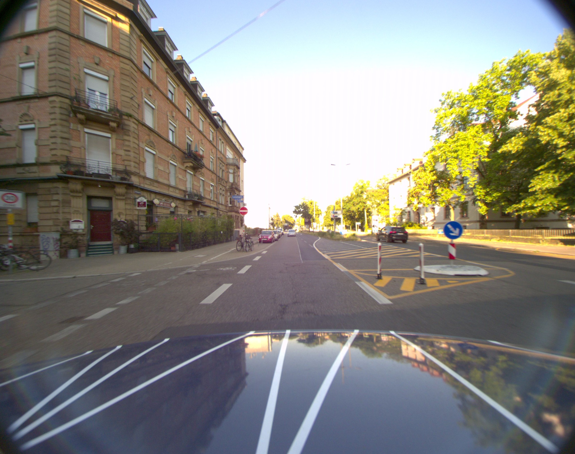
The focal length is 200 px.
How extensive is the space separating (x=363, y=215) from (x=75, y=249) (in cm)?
5346

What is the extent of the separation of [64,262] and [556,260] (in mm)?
26266

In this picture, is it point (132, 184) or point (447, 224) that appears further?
point (447, 224)

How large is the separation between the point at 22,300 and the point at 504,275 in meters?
14.3

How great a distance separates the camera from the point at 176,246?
14182 millimetres

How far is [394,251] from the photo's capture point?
1394 cm

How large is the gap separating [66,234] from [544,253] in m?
28.6

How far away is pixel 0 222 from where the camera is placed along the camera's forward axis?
1145cm

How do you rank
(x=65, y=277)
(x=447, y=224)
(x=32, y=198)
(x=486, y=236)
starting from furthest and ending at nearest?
(x=447, y=224), (x=486, y=236), (x=32, y=198), (x=65, y=277)

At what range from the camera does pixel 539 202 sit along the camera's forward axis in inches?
619

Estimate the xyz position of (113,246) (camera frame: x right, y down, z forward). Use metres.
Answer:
(-10.69, 1.07, 12.34)

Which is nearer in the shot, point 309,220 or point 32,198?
point 32,198

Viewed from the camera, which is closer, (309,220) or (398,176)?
(398,176)

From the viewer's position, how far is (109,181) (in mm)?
12400

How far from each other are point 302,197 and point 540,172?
5135 cm

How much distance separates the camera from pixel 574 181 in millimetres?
13907

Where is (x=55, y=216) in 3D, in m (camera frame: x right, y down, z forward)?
(-12.87, -0.72, 11.14)

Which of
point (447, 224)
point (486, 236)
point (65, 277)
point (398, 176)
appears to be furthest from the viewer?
point (398, 176)

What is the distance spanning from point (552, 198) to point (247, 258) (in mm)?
22740

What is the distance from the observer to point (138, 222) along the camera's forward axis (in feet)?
44.9

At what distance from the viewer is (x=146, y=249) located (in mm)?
13294

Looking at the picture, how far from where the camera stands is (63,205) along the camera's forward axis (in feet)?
36.5

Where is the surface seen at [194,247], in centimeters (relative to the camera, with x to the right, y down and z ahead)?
(-688, 136, 1474)
